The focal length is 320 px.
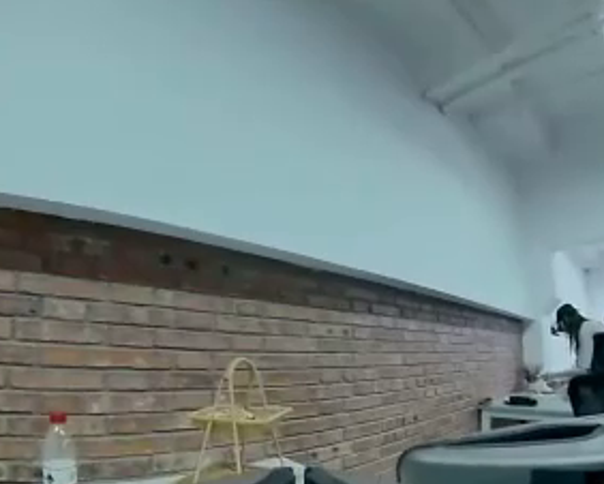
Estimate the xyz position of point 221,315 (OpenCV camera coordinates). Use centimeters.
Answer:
(-24.4, 21.9, 94.0)

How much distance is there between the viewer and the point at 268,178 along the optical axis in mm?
1035

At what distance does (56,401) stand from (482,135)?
10.930 feet

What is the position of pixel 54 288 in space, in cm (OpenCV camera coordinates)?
(-61.1, 9.1, 67.9)

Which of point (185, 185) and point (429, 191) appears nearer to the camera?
point (185, 185)

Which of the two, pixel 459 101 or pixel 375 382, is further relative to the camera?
pixel 459 101

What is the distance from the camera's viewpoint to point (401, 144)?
164.9cm

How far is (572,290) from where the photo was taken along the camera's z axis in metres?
3.148

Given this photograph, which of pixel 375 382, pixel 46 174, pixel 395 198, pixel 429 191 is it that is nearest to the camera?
pixel 46 174

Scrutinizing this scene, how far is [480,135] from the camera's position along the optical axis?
105.10 inches

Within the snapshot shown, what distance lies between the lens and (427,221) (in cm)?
161.5

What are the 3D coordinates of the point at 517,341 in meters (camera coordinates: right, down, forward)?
(1.997, 0.843, 2.573)

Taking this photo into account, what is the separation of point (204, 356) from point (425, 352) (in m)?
1.183

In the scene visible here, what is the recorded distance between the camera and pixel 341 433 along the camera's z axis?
1086mm

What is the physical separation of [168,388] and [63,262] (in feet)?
1.425

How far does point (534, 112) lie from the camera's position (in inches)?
99.90

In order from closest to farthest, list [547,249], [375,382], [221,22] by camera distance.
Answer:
[221,22], [375,382], [547,249]

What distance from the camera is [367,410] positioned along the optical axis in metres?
1.203

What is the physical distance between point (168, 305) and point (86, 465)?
1.568ft

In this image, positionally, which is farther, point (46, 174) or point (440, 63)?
point (440, 63)

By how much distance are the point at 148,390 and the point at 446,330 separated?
1.616 metres

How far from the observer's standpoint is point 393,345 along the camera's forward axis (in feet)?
4.599

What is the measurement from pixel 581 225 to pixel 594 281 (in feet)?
4.504
